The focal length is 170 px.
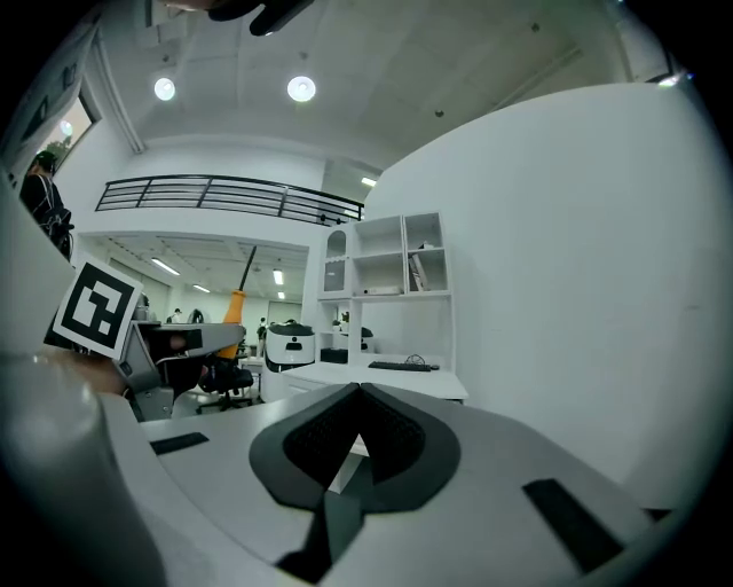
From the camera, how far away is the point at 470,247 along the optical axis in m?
1.180

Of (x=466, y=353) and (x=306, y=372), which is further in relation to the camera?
(x=466, y=353)

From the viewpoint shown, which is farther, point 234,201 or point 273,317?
point 273,317

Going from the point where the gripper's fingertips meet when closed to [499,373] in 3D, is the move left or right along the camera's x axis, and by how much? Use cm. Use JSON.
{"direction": "right", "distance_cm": 83.9}

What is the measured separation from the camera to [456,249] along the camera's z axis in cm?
129.9

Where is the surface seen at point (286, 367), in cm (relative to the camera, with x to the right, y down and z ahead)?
(-77.0, 67.5, 154.9)

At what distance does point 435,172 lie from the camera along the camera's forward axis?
1.520 m

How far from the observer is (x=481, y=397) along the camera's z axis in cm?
94.2

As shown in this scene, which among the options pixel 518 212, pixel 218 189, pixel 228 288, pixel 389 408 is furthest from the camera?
pixel 228 288

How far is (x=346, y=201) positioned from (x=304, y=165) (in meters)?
1.325

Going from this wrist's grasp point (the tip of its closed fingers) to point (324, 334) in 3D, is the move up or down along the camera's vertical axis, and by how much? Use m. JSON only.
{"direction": "down", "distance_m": 0.231}

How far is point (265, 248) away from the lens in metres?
2.942

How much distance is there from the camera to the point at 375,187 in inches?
113.86

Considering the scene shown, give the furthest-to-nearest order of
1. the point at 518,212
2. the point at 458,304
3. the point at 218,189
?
the point at 218,189
the point at 458,304
the point at 518,212

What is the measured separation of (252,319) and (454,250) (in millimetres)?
5709

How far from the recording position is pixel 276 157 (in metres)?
2.827

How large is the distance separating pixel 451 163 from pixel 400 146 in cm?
362.4

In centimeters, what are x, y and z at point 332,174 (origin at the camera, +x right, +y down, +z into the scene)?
(-84.6, -316.2, 386.2)

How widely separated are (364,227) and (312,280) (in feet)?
4.835

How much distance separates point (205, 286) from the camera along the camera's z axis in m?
4.134

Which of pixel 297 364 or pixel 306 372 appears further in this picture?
pixel 297 364

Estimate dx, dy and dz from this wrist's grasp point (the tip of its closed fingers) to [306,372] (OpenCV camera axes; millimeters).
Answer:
(-353, 393, 871)

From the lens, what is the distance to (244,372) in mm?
1665

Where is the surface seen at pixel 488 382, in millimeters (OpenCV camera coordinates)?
(797, 546, 928)

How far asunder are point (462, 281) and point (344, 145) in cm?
418.5

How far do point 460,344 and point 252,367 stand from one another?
242.8 centimetres

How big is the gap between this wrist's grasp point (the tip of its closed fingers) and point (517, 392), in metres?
1.200
